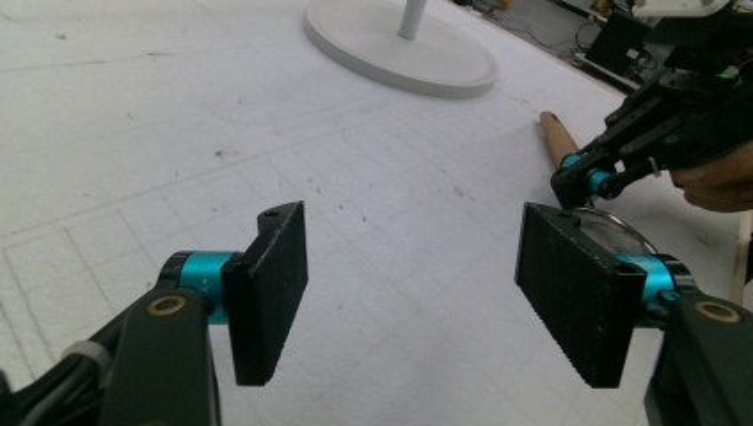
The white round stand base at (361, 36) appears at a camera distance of 368 millimeters.
